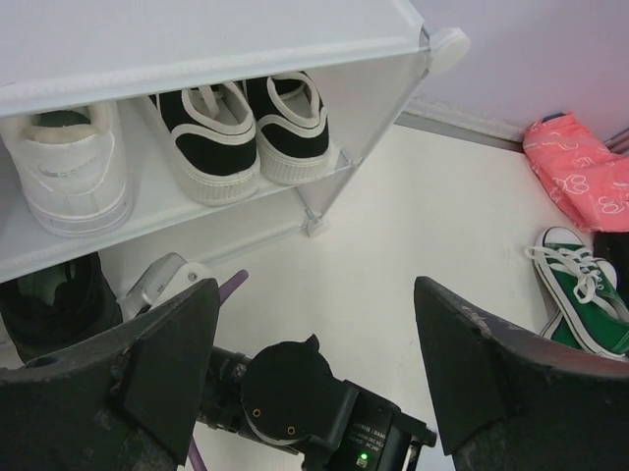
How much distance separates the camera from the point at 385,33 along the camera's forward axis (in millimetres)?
270

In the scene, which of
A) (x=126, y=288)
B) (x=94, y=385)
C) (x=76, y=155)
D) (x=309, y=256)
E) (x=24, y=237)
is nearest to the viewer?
(x=94, y=385)

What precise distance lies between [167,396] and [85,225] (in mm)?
223

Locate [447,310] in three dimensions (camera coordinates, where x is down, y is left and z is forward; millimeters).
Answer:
(21, -36, 108)

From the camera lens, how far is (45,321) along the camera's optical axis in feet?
1.048

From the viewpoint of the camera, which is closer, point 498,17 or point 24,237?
point 24,237

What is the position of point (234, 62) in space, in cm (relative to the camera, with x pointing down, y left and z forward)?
(-9.6, 4.8, 21.1)

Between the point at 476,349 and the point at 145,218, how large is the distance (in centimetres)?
29.5

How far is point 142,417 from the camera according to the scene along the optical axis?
0.083m

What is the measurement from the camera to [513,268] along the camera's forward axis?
66.7 cm

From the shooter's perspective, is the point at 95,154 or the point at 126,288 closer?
the point at 95,154

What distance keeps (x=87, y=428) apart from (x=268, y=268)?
445 millimetres

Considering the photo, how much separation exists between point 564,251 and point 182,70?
2.223 ft

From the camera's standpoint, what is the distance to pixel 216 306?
14.4 centimetres

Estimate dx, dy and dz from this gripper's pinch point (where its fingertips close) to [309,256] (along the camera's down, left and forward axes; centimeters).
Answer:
(1.1, 1.5, 38.8)

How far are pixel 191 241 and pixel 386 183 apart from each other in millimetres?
330

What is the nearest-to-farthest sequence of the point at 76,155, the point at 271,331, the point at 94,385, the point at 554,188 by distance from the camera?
the point at 94,385 < the point at 76,155 < the point at 271,331 < the point at 554,188

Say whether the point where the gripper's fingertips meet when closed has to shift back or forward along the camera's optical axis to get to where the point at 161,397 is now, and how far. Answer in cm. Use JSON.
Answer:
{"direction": "back", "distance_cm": 5.6}

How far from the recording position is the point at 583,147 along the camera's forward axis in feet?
2.476

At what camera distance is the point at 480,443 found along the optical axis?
0.287ft

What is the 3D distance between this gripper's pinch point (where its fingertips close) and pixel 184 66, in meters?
0.138

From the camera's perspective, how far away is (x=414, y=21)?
0.951 feet

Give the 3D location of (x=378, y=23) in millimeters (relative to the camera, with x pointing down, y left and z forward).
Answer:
(-152, -41, 272)

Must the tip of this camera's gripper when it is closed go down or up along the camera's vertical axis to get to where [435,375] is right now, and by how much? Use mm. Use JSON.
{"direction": "down", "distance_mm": 25}

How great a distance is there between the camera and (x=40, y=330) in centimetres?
31.8

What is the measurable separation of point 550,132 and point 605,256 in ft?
0.874

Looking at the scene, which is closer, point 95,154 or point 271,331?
point 95,154
